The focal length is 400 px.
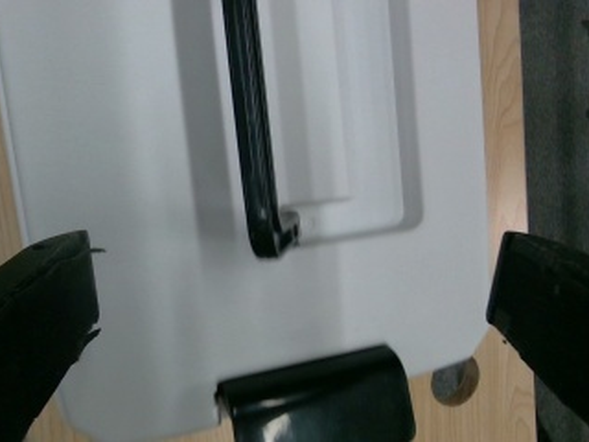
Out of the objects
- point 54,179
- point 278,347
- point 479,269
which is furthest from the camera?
point 479,269

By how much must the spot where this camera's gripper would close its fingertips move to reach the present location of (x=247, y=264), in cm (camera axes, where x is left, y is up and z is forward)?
(1.5, -0.9, 2.7)

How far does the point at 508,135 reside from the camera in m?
0.359

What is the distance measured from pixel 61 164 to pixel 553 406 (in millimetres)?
1550

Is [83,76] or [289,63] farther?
[289,63]

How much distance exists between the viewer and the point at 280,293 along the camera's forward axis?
145 millimetres

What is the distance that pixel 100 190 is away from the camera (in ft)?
0.399

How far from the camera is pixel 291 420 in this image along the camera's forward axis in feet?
0.447

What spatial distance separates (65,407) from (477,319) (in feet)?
0.529

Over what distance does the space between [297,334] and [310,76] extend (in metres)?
0.098

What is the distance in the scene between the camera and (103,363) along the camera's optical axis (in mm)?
126

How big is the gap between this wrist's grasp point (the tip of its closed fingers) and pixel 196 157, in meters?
0.045

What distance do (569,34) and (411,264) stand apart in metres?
1.353

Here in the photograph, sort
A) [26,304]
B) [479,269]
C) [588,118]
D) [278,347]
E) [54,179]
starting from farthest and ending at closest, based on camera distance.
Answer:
[588,118] > [479,269] > [278,347] > [54,179] > [26,304]

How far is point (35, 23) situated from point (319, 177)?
106 millimetres

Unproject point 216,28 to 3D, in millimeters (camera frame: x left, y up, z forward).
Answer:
(26, 64, 130)

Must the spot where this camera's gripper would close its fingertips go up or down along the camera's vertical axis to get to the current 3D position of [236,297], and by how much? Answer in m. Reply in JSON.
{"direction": "down", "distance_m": 0.020}

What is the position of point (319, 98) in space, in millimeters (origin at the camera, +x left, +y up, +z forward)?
(-9, 48, 158)

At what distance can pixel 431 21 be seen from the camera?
0.527ft

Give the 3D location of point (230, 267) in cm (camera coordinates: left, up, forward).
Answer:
(2.2, -1.6, 13.8)

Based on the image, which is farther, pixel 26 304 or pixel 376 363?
pixel 376 363

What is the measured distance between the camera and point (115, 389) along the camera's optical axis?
0.420ft

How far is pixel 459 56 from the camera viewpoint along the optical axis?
0.543 feet

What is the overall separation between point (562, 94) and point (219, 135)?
135.1 centimetres

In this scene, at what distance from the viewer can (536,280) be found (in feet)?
0.267

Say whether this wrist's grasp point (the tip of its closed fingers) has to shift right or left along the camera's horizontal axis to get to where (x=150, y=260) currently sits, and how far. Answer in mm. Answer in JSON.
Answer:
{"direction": "left", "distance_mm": 46}

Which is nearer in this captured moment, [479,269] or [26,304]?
[26,304]
